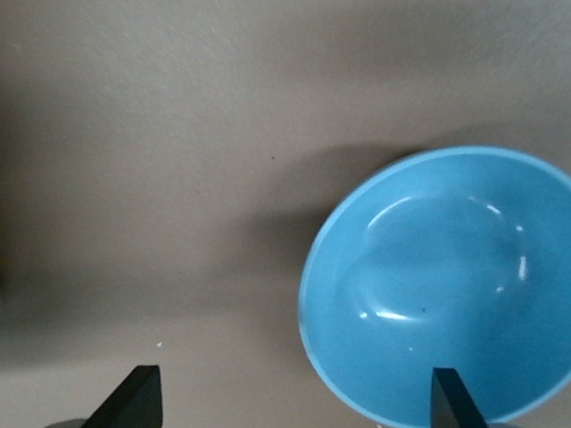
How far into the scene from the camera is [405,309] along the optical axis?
24.5cm

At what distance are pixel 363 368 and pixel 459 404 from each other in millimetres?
110

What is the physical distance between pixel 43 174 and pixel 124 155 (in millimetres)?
41

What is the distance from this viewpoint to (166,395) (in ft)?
0.92

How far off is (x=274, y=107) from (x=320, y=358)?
11.9 centimetres

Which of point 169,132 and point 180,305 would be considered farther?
point 180,305

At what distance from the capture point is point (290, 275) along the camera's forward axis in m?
0.26

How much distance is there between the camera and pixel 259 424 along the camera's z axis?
0.938 feet

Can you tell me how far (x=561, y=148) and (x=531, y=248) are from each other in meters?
0.05

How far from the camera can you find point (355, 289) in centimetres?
24.0

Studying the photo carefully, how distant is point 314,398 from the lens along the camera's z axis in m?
0.28

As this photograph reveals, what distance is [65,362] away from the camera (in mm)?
277

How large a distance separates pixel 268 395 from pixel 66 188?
15.9 centimetres

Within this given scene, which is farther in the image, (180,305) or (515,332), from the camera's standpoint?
(180,305)

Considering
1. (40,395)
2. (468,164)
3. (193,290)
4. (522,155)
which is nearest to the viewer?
(522,155)

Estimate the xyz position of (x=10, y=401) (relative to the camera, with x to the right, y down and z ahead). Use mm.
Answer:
(-159, 109, 286)

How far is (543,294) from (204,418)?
0.20 m

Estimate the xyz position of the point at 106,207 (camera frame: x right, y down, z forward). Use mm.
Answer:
(-89, -3, 247)

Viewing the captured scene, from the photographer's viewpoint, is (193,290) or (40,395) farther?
(40,395)

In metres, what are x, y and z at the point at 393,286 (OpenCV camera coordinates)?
(0.056, 0.038, 0.242)

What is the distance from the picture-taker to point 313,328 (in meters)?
0.21

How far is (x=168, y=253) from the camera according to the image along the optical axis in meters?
0.25

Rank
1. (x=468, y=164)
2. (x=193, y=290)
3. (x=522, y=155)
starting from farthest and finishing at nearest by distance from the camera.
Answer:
(x=193, y=290), (x=468, y=164), (x=522, y=155)
